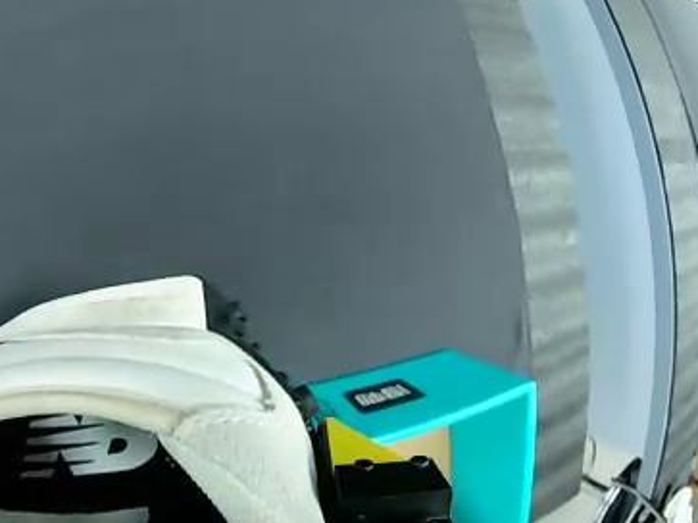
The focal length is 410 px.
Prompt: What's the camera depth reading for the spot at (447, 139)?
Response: Approx. 16.8 in

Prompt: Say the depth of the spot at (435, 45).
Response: Approx. 16.8 in

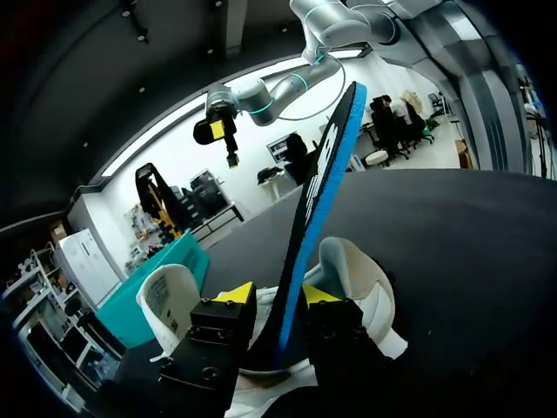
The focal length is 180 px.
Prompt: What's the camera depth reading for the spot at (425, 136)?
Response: Approx. 102.7 in

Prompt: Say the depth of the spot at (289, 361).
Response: Approx. 6.1 in

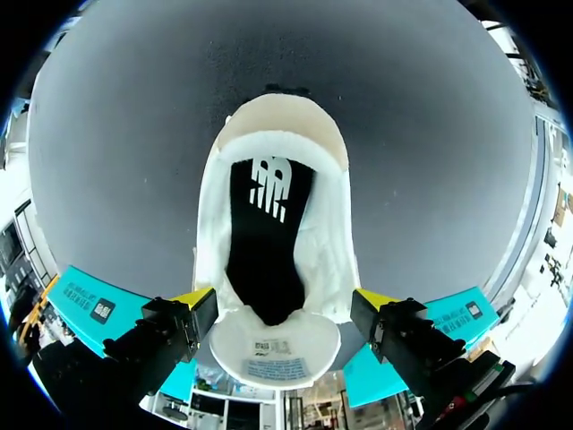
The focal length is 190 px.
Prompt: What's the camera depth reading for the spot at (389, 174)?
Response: Approx. 7.0 in

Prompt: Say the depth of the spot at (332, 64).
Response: Approx. 5.1 in

